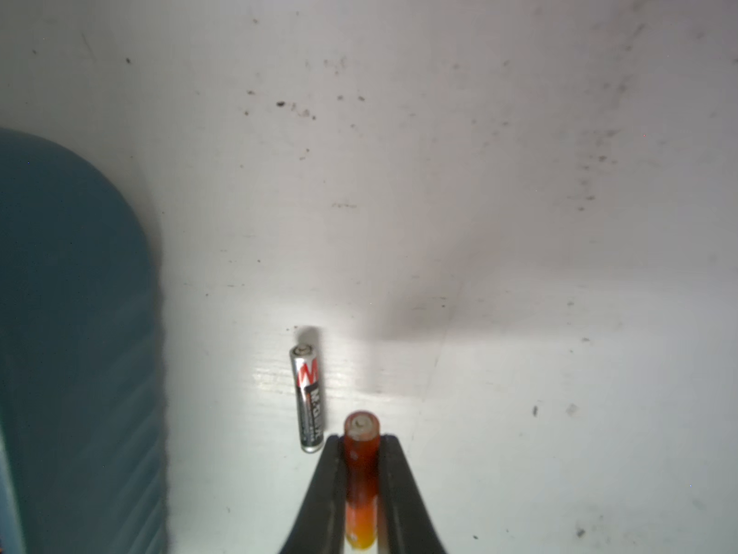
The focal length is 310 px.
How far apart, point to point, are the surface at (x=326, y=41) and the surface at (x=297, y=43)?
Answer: 0.9 cm.
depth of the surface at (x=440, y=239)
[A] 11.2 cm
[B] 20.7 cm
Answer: A
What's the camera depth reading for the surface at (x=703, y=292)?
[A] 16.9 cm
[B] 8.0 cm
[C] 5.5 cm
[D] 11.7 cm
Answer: D
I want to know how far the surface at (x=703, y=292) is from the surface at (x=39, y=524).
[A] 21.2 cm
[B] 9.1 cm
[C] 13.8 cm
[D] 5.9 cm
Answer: A
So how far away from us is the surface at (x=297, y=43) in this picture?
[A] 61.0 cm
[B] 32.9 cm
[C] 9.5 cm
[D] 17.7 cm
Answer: C
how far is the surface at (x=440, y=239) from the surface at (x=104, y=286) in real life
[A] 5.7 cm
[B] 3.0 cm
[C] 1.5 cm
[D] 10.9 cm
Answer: D
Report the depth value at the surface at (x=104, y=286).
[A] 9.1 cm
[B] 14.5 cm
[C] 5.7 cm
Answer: A
